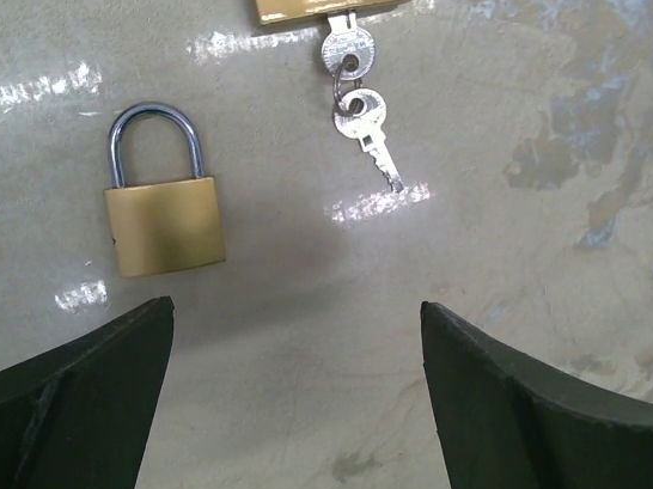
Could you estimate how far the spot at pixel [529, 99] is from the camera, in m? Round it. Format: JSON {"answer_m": 0.19}
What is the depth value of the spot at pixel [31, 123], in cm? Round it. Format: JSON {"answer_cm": 15}
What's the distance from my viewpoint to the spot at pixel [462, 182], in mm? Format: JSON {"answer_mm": 196}
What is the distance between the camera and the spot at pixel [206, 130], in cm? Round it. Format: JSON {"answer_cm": 16}
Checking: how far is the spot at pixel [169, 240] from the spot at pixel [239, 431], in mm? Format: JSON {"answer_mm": 93}
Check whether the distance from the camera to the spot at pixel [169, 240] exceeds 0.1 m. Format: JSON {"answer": true}
